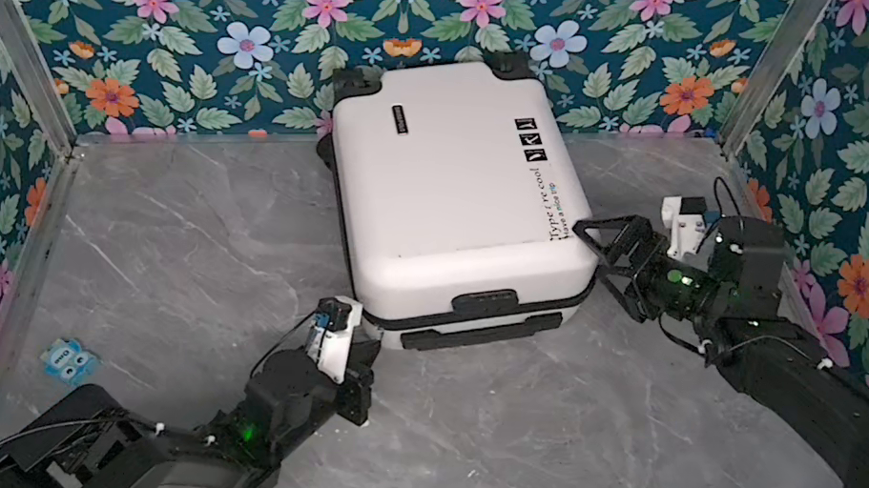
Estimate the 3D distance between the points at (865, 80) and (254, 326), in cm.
90.2
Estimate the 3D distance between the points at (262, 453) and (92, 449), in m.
0.22
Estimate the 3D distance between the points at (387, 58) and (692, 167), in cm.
55.0
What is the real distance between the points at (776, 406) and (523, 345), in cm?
39.7
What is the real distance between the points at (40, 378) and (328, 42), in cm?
64.5
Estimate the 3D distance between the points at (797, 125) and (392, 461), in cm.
80.9
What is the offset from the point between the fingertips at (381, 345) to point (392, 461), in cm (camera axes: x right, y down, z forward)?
1.4, 14.6, 0.2
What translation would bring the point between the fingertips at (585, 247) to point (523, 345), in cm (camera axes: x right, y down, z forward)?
-5.5, 14.3, 9.9
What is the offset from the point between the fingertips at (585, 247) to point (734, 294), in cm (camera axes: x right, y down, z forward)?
8.7, 3.4, -18.6
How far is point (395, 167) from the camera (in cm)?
91.4
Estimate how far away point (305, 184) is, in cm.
116.6
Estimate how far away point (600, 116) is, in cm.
123.2
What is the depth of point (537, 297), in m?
0.87
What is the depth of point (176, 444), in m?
0.56
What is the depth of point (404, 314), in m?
0.86
